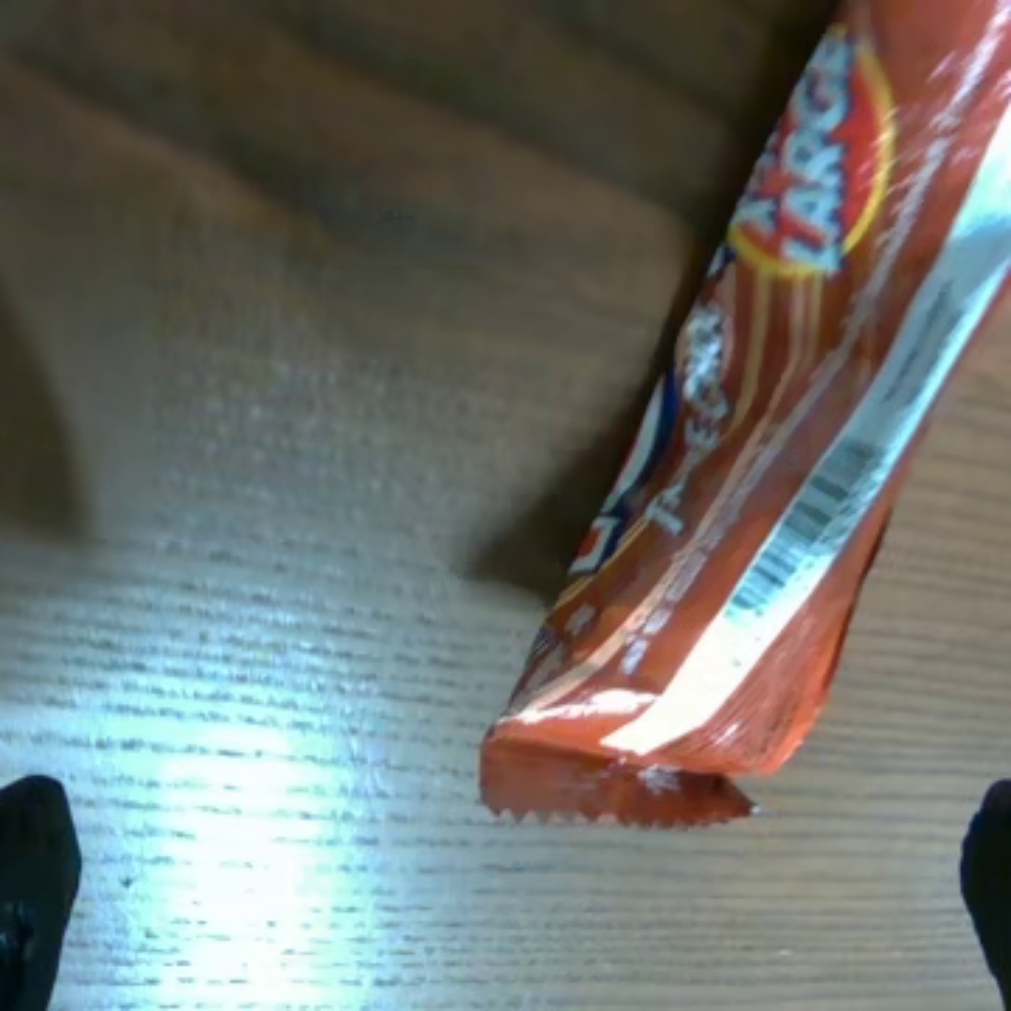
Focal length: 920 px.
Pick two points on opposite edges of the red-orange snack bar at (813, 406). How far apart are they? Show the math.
True span ≈ 3.6 cm
Endpoints: (678, 343), (907, 450)
Span in the image = √((907 - 678)² + (450 - 343)²) = 253 px
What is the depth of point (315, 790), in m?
0.142
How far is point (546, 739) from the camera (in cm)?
12.3
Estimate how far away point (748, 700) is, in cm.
12.4
